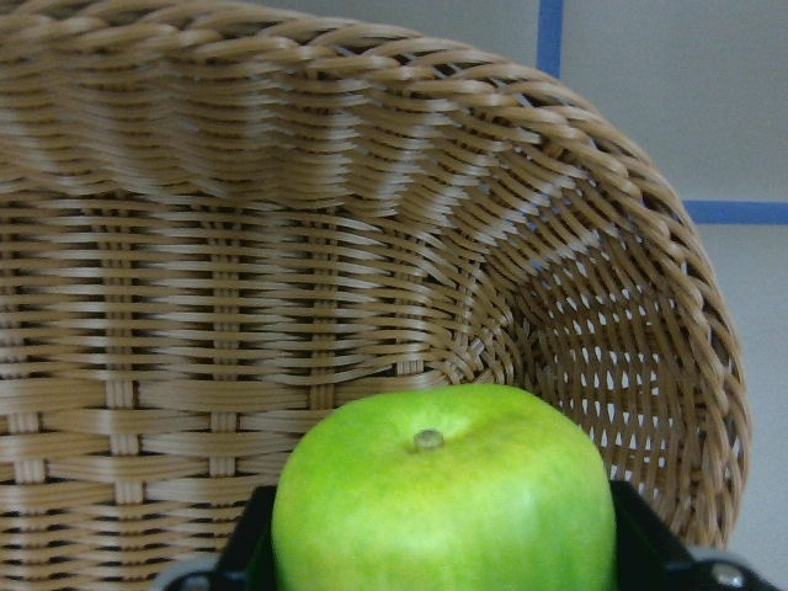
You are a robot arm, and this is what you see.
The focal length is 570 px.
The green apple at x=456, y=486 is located 4.5cm from the end effector's fingertips.
